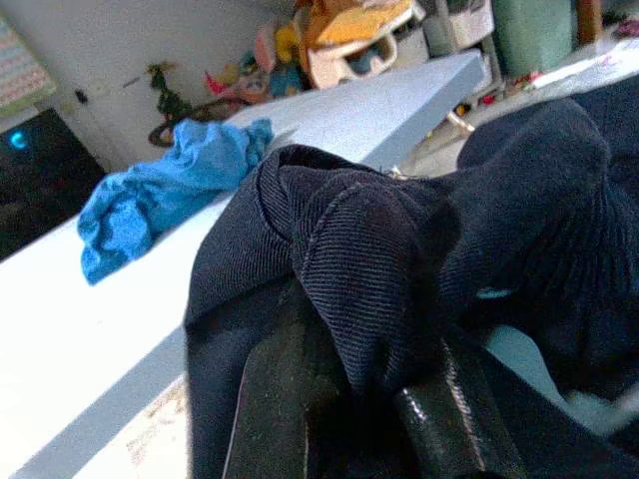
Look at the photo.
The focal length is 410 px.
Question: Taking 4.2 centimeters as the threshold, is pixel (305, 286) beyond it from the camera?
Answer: Yes

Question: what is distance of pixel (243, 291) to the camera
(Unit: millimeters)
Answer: 99 millimeters

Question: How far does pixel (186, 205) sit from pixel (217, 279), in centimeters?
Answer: 52.9 centimeters

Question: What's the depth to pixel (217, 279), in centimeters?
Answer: 10.2 centimeters

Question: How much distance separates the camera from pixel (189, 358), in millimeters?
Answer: 109 millimeters

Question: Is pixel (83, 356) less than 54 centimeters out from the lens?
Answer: Yes

